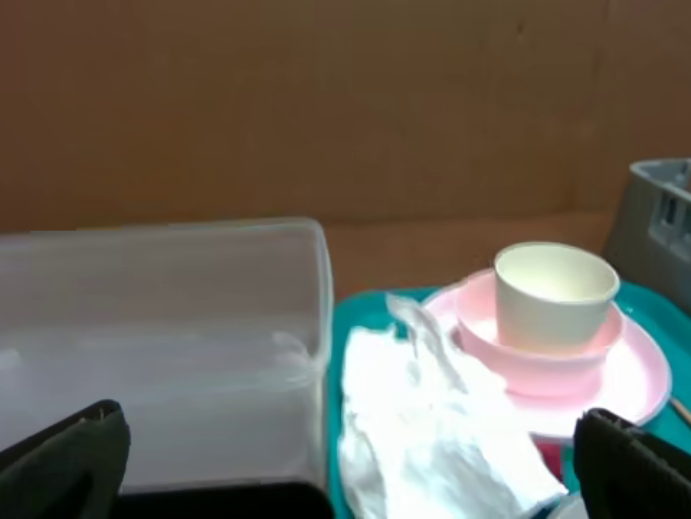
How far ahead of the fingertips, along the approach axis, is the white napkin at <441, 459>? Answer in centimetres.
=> 10.5 centimetres
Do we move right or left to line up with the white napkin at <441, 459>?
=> Right
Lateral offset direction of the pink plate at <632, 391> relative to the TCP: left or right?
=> Right
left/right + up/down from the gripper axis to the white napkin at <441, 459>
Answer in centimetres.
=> Right by 4.6 centimetres and down by 13.1 centimetres
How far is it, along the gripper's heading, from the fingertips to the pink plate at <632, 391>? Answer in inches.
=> 7.1 inches
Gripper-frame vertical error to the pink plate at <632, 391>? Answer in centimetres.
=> Down by 15.3 centimetres
